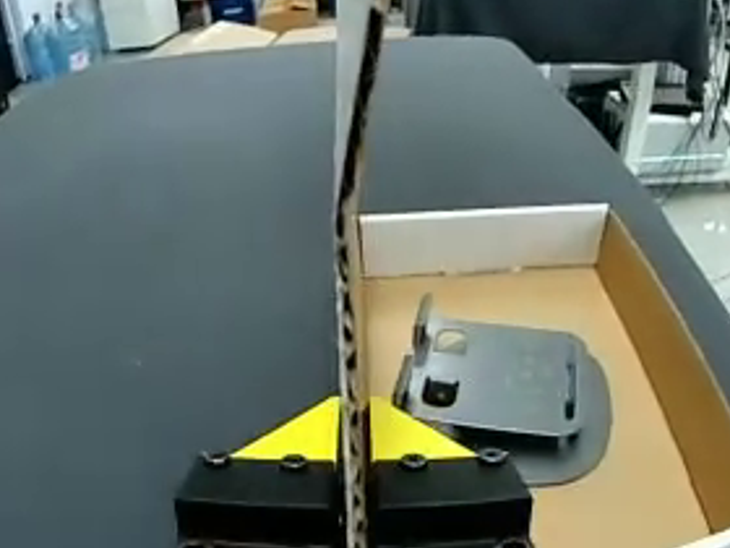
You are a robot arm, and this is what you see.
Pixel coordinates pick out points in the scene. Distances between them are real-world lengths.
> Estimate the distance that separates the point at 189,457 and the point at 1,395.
5 inches.
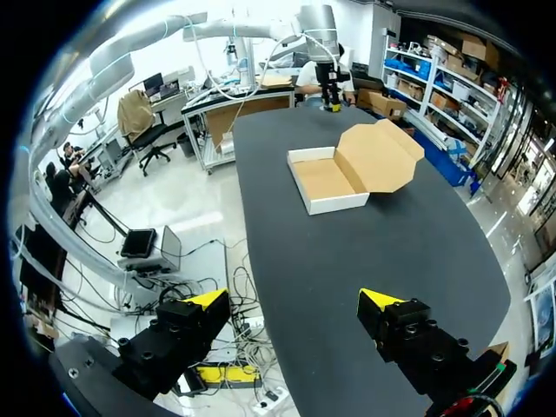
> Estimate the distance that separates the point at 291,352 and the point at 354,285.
6 inches.
